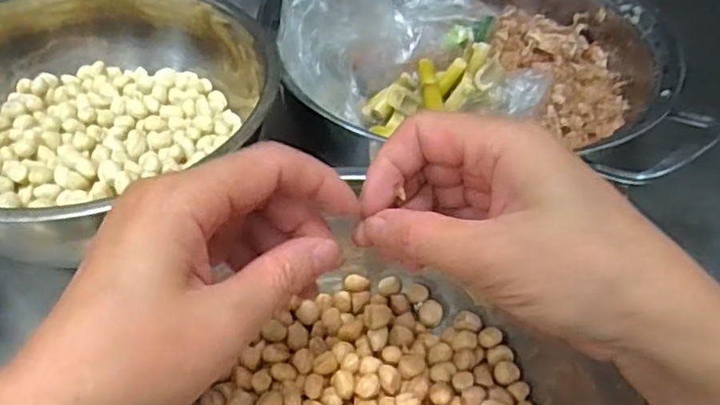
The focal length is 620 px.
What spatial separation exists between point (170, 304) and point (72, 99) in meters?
0.29

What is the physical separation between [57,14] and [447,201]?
1.048 ft

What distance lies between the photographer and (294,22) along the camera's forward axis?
0.41m

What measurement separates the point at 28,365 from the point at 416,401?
0.562 ft

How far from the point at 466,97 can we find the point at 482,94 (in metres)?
0.01

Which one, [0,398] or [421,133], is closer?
[0,398]

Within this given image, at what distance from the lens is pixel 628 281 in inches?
7.98

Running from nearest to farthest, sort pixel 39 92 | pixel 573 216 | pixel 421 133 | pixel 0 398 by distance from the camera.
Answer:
pixel 0 398 → pixel 573 216 → pixel 421 133 → pixel 39 92

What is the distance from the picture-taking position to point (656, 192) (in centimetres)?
45.2

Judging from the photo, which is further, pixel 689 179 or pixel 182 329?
pixel 689 179

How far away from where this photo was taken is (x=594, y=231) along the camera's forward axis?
211 millimetres

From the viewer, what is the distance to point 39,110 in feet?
1.39

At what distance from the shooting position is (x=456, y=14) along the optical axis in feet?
1.66

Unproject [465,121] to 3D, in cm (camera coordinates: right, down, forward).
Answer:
(3.9, -3.0, 24.1)

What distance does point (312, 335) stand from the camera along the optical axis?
328 millimetres

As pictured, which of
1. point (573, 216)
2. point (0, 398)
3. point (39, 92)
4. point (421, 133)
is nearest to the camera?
point (0, 398)

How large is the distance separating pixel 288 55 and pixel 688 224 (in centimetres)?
28.6

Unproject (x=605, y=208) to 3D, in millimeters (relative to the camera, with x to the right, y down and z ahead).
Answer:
(81, 3, 215)

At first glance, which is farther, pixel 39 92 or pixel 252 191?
pixel 39 92

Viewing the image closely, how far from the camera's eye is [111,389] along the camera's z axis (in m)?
0.18

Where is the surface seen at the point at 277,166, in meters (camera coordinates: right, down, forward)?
(-0.030, -0.013, 0.222)

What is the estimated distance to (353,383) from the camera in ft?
0.97

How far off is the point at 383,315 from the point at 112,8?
30.5 centimetres
